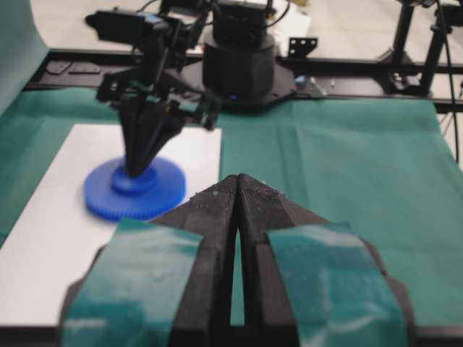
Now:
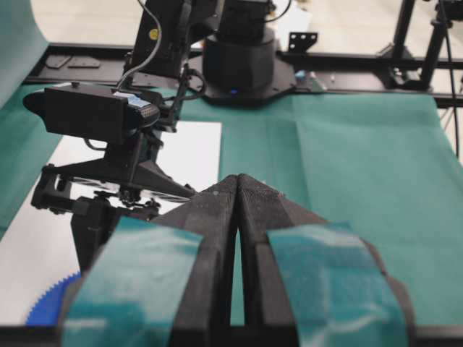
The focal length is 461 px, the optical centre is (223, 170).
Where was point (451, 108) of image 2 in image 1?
[451, 114]
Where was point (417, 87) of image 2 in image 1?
[416, 93]
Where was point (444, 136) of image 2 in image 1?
[444, 141]
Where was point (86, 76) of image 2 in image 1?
[86, 82]
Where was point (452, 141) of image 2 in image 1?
[452, 146]
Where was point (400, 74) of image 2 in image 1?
[400, 80]
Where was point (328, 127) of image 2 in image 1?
[328, 133]
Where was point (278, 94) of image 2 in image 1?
[278, 99]
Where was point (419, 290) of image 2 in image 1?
[419, 296]
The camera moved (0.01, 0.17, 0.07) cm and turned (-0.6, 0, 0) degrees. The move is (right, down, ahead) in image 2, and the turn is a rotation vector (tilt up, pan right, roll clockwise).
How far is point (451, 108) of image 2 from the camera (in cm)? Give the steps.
In image 1: (451, 114)
Lens distortion: small
With the camera's turn undone = (451, 114) rotated by (0.6, 0, 0) degrees = (451, 109)
Parallax in y = 109 - 108 = 1 px, too small to triangulate
Depth by eye ≈ 77.0 cm
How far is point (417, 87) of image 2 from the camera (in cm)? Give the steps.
In image 1: (416, 93)
Lens distortion: small
With the camera's turn undone = (416, 93) rotated by (0.6, 0, 0) degrees = (416, 88)
Parallax in x = 416 - 417 = -1 px, too small to triangulate
Depth by eye ≈ 82.1 cm
